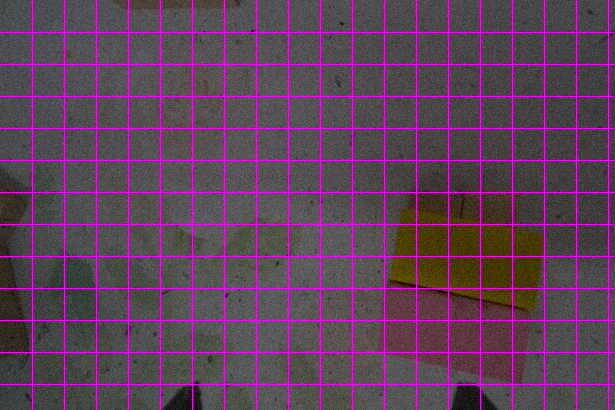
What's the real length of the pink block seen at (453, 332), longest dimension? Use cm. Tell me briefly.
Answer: close to 6.0 centimetres
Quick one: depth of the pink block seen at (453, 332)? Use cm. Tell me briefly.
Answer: Somewhere near 16.3 centimetres.
